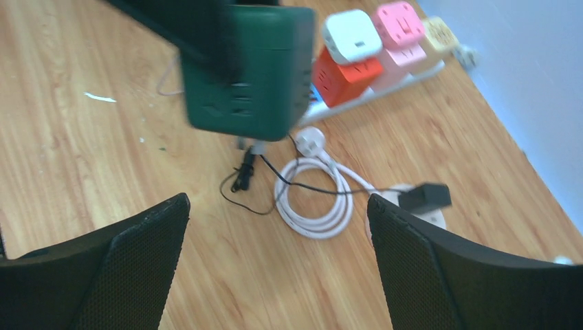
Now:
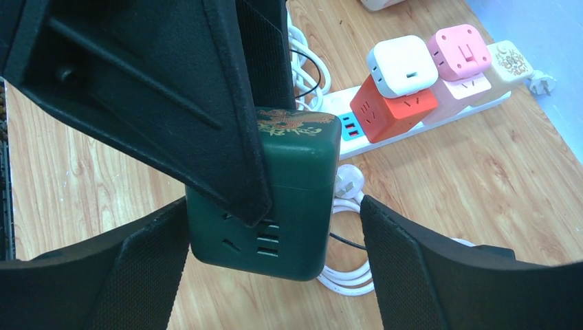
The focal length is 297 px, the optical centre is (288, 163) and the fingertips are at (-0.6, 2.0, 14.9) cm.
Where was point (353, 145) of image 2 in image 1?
[313, 110]
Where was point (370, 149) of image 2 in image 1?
[330, 115]
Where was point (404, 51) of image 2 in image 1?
[352, 23]
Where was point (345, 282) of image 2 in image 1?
[315, 227]
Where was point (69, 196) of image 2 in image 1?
[48, 168]
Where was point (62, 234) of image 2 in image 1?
[45, 203]
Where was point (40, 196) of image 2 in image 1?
[17, 169]
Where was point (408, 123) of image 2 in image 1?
[359, 88]
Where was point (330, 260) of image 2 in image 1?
[299, 210]
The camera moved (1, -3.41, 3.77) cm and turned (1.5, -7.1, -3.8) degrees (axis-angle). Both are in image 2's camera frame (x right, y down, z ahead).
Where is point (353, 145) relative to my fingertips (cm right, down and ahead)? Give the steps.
Same point in image 1: (313, 110)
Lens distortion: small
With the camera's turn undone = (313, 110) rotated by (-1.5, 7.1, 3.8) degrees = (354, 120)
Parallax in y = 120 - 145 = -25 px
Pixels from centre = 120 - 163 = -43 px
Depth = (focal length * move down - pixels from centre * move ahead) / parallax = (297 * (-3.41) - (-43) * 3.77) / (-25) = (-1012.77 - (-162.11)) / (-25) = -850.66 / (-25) = 34.0 cm
Right of the camera = (x - centre x) * depth / focal length = (353 - 288) * 34.0 / 297 = 7.4 cm
Down from the camera = (y - centre y) * depth / focal length = (145 - 163) * 34.0 / 297 = -2.1 cm
Offset = (right, down, depth) - fingertips = (7.4, -2.1, 34.0) - (-0.6, 2.0, 14.9) = (8.0, -4.1, 19.1) cm
Between the fingers? no
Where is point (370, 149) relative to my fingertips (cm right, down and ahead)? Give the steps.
Same point in image 1: (330, 115)
Lens distortion: small
With the camera's turn undone = (330, 115) rotated by (-1.5, 7.1, 3.8) degrees = (371, 126)
Parallax in y = 126 - 149 = -23 px
Pixels from centre = 126 - 163 = -37 px
Depth = (focal length * move down - pixels from centre * move ahead) / parallax = (297 * (-3.41) - (-37) * 3.77) / (-23) = (-1012.77 - (-139.49)) / (-23) = -873.28 / (-23) = 38.0 cm
Right of the camera = (x - centre x) * depth / focal length = (370 - 288) * 38.0 / 297 = 10.5 cm
Down from the camera = (y - centre y) * depth / focal length = (149 - 163) * 38.0 / 297 = -1.8 cm
Offset = (right, down, depth) - fingertips = (10.5, -1.8, 38.0) - (-0.6, 2.0, 14.9) = (11.1, -3.8, 23.1) cm
Between the fingers? no
